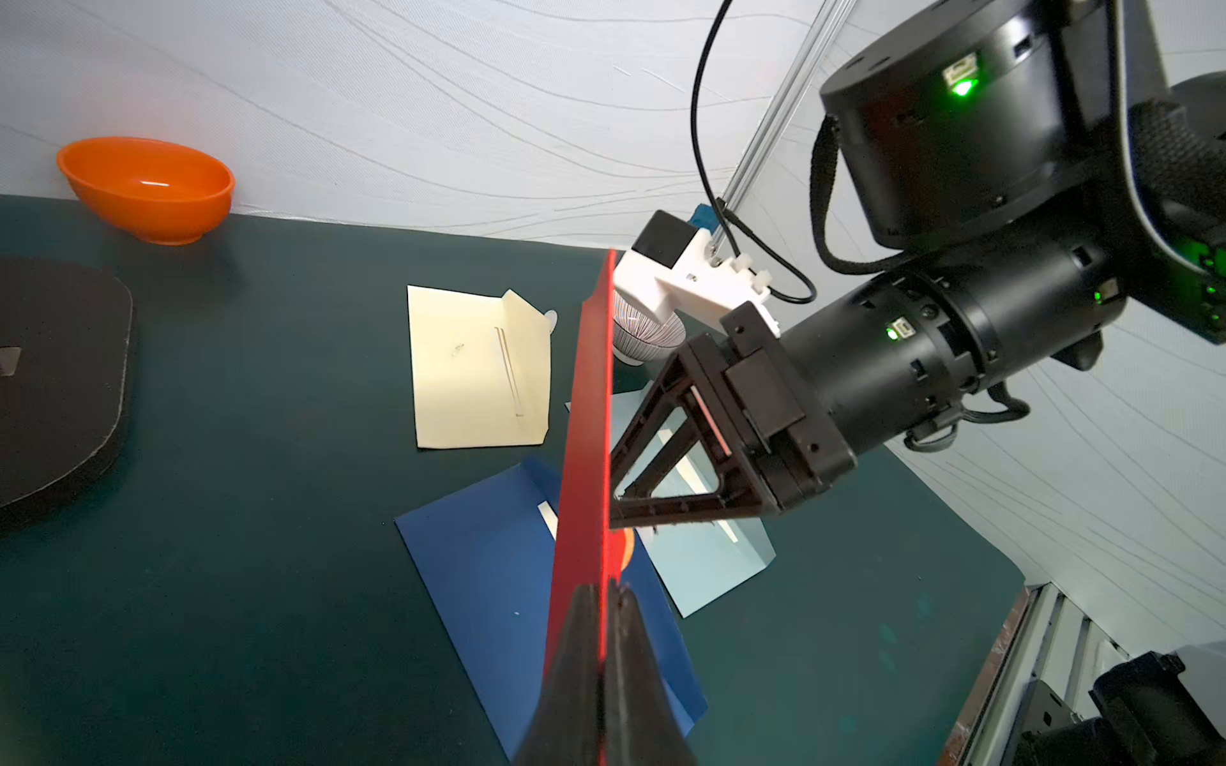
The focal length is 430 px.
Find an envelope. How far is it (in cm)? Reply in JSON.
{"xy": [479, 339], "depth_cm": 47.6}
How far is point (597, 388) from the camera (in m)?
0.105
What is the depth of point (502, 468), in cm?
37.0
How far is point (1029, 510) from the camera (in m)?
0.567
